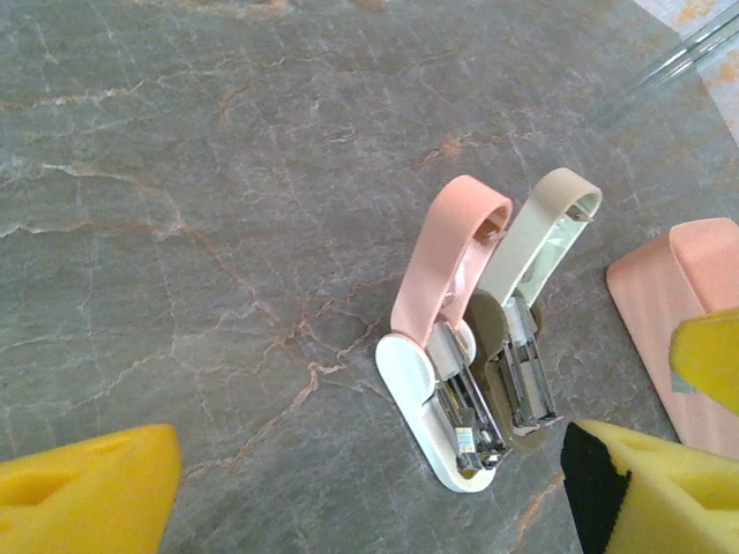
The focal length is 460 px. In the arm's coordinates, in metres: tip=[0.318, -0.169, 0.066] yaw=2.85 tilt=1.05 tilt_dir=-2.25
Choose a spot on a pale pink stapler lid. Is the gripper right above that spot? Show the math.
Pale pink stapler lid: at (465, 222)
Going straight down, the gripper lands at: (268, 467)
Error right in the image: about 0.025 m
Error up in the image: about 0.058 m
Image right, in the arm's axes = (cos(yaw), sin(yaw)) = (cos(2.85), sin(2.85)) = (-0.958, 0.287)
Image up, in the arm's axes = (-sin(yaw), cos(yaw)) = (-0.287, -0.958)
Move = error right * image right + error up * image up = 0.025 * (-0.958, 0.287) + 0.058 * (-0.287, -0.958) = (-0.041, -0.048) m
Target = tip + move = (0.318, -0.169) + (-0.041, -0.048) = (0.277, -0.217) m
Length of the move = sqrt((-0.041)^2 + (-0.048)^2) = 0.063 m
Lined up (within 0.02 m)? 0.063 >= 0.02, so no
